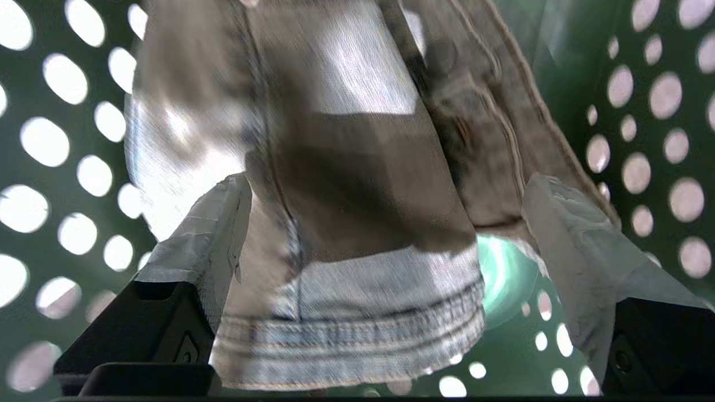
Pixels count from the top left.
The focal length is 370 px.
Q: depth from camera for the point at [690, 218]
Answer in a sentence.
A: The point at [690, 218] is at a depth of 13.8cm.
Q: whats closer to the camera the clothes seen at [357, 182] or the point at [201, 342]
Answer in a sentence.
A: Comparing the clothes seen at [357, 182] and the point at [201, 342], the smaller distance from the camera belongs to the point at [201, 342].
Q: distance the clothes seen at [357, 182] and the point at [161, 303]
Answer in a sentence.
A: In the real scene, the clothes seen at [357, 182] and the point at [161, 303] are separated by 8.1cm, point to point.
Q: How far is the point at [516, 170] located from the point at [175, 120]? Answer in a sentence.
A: The segment joining the point at [516, 170] and the point at [175, 120] has a length of 13.3cm.
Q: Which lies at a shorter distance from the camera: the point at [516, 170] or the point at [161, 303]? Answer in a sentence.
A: In the depth comparison of the point at [516, 170] and the point at [161, 303], the closer one is the point at [161, 303].
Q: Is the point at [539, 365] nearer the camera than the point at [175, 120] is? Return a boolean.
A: False
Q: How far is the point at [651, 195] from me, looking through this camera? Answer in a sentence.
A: Measured from the camera, the point at [651, 195] is 15.8cm away.
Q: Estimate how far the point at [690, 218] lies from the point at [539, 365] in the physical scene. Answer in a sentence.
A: The distance of the point at [539, 365] from the point at [690, 218] is about 12.2cm.
